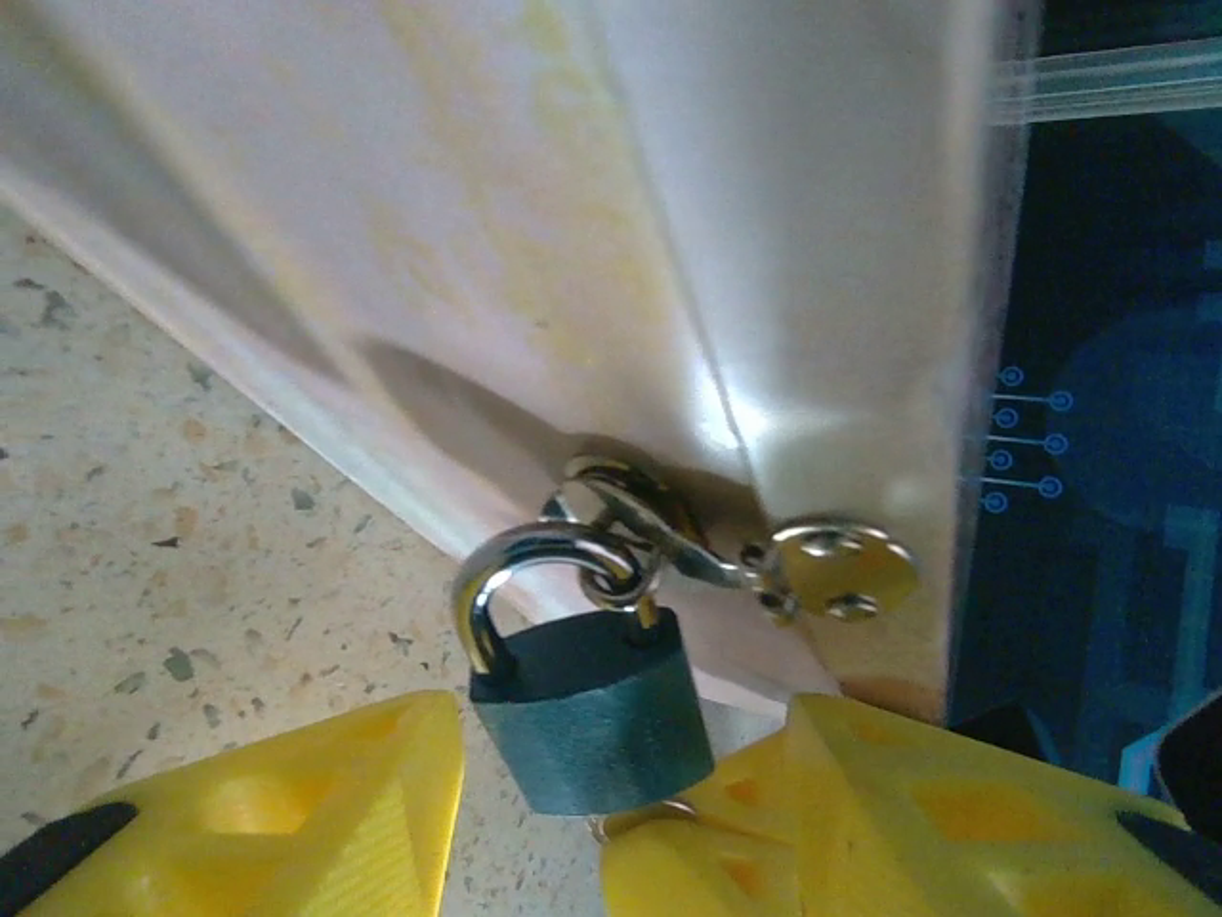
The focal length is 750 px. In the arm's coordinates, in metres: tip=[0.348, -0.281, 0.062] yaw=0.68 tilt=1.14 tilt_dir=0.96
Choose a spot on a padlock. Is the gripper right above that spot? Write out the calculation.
Padlock: pixel (587, 705)
Where the gripper would land: (330, 647)
Gap right in the picture: about -0.009 m, ignoring height (the point only appears right of the landing spot because of the viewpoint)
Gap up in the picture: about 0.008 m, ignoring height (the point only appears below the landing spot because of the viewpoint)
Picture right, in the arm's axes = (cos(yaw), sin(yaw)) = (cos(0.68), sin(0.68)) = (0.778, 0.629)
Picture up, in the arm's axes = (-sin(yaw), cos(yaw)) = (-0.629, 0.778)
Move = gap right * picture right + gap up * picture up = -0.009 * (0.778, 0.629) + 0.008 * (-0.629, 0.778) = (-0.012, 0.001) m
Target = tip + move = (0.348, -0.281) + (-0.012, 0.001) = (0.336, -0.280) m
Length of the move = sqrt((-0.012)^2 + 0.001^2) = 0.012 m
Lined up (within 0.02 m)? 0.012 < 0.02, so yes
